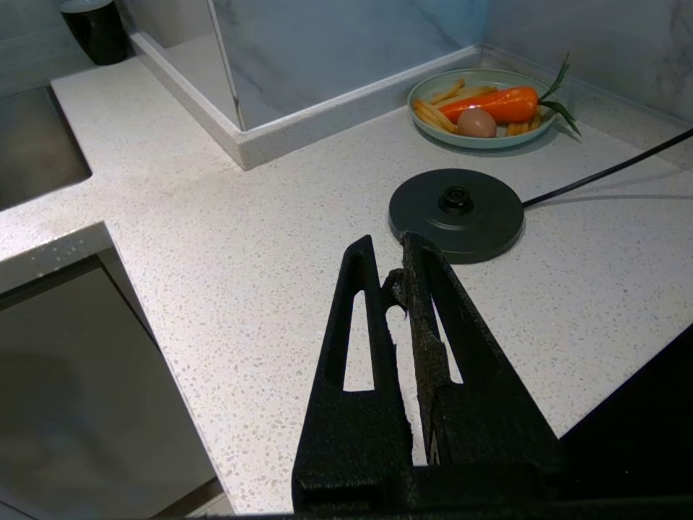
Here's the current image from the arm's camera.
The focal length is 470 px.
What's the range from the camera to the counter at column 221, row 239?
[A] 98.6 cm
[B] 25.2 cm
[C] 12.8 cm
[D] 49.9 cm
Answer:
D
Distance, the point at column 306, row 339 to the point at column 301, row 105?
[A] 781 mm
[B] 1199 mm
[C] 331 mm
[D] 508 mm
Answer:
C
